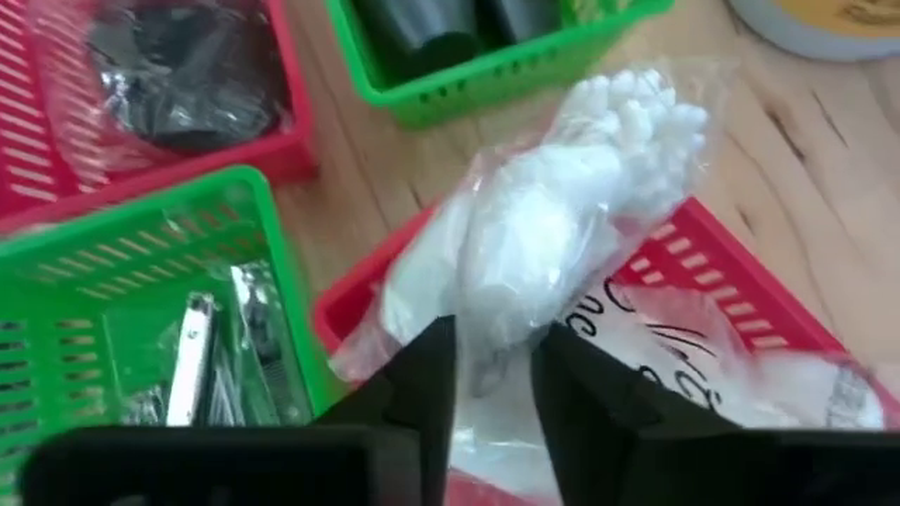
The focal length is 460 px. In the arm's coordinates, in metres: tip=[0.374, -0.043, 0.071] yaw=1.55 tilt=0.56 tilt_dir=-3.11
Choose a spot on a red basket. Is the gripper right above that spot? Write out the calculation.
Red basket: at (761, 294)
Where the gripper would land: (494, 332)
Gap right in the image ≈ 0.081 m
Gap up in the image ≈ 0.013 m
Image right, in the arm's axes = (cos(yaw), sin(yaw)) = (cos(1.55), sin(1.55)) = (0.021, 1.000)
Image up, in the arm's axes = (-sin(yaw), cos(yaw)) = (-1.000, 0.021)
Move = gap right × image right + gap up × image up = 0.081 × (0.021, 1.000) + 0.013 × (-1.000, 0.021) = (-0.011, 0.081) m
Target = tip + move = (0.374, -0.043) + (-0.011, 0.081) = (0.363, 0.038) m
Distance to move = √((-0.011)² + 0.081²) = 0.082 m
Lined up (within 0.02 m)? 0.082 ≥ 0.02, so no
